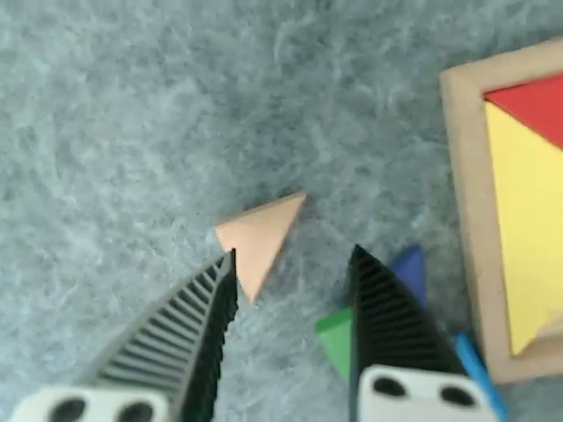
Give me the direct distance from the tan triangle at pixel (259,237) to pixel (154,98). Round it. 6 cm
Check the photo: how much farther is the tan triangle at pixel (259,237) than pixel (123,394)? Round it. 7 cm
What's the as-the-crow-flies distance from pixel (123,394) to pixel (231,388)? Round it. 11 cm
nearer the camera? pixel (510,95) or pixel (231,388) Pixel (510,95)
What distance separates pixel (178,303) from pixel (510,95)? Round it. 12 cm
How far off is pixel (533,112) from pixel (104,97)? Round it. 14 cm
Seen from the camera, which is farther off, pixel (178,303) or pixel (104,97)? Pixel (104,97)
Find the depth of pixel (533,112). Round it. 13 cm
